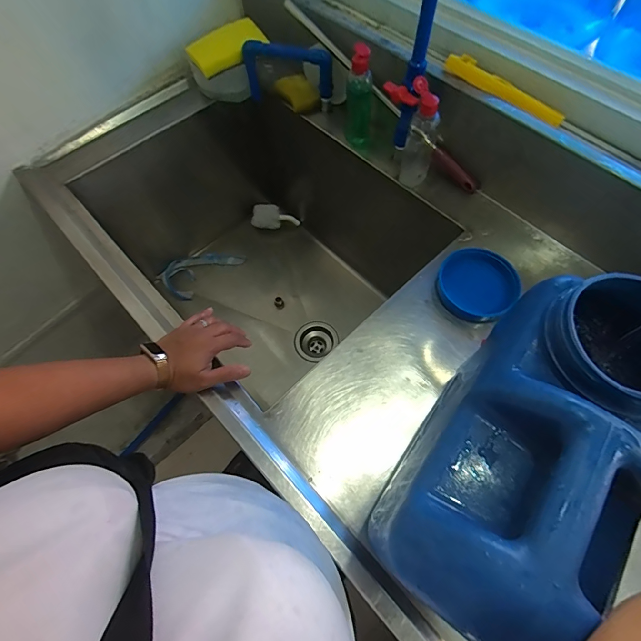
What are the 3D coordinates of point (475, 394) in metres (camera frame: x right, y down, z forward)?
(0.136, 0.065, 0.333)

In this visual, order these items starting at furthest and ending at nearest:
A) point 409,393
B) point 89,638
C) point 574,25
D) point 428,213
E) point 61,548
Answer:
point 428,213 > point 574,25 > point 409,393 > point 61,548 > point 89,638

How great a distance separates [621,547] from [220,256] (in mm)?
1029

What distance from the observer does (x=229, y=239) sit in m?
1.119

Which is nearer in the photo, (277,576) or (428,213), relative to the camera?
(277,576)

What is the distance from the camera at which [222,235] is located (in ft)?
3.650

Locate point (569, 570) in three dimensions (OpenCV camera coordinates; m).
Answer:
(0.149, 0.149, 0.225)

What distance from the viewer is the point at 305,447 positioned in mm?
510

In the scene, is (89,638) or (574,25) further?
(574,25)

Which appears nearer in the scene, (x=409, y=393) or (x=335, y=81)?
(x=409, y=393)

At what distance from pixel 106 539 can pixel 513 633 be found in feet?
0.790

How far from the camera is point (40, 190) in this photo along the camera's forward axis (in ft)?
2.341

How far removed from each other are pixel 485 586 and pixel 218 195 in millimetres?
987

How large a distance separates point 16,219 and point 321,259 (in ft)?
2.506

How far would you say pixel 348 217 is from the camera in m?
1.141

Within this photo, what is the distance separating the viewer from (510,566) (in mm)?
230

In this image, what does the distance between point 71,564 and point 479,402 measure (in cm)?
30.2

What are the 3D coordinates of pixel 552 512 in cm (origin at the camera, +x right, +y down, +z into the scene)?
(14.8, 12.3, 24.0)

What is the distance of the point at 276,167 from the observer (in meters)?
1.028

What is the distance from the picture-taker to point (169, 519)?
0.967 ft

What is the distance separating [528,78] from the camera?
2.004 ft

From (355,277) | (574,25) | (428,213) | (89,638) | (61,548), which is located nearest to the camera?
(89,638)

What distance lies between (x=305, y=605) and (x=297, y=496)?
0.257 meters
